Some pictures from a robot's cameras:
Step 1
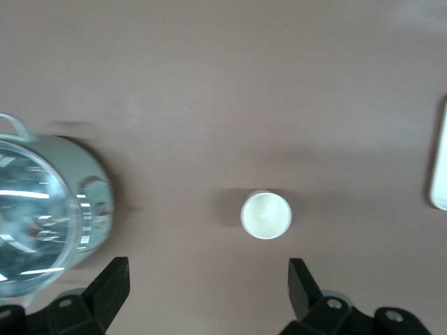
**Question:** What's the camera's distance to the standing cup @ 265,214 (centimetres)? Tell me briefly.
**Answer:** 46 centimetres.

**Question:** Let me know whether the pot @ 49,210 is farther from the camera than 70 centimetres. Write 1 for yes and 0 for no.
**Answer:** 0

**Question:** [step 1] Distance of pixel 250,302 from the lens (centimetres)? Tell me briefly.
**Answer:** Depth: 54 centimetres.

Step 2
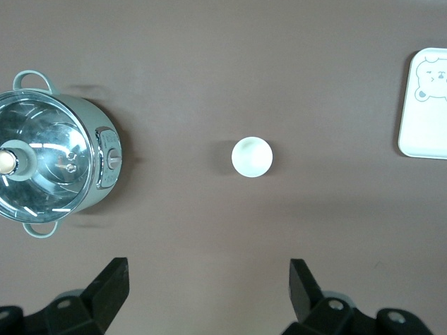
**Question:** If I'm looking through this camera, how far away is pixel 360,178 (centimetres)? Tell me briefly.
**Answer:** Roughly 59 centimetres from the viewpoint.

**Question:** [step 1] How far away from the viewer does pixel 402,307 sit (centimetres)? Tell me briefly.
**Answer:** Maybe 54 centimetres.

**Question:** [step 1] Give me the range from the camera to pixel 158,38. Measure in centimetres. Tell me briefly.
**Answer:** 48 centimetres from the camera.

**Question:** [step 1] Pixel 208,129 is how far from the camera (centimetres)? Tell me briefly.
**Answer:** Around 50 centimetres.

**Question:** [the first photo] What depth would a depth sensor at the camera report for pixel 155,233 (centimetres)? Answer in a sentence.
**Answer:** It's 53 centimetres away.

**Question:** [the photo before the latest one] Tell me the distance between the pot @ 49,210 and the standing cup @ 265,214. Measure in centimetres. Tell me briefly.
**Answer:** Around 38 centimetres, point to point.

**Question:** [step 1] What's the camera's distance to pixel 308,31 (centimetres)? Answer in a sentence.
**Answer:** The depth is 48 centimetres.

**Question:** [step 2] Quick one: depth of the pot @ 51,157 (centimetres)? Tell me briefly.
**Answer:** Looks like 56 centimetres.

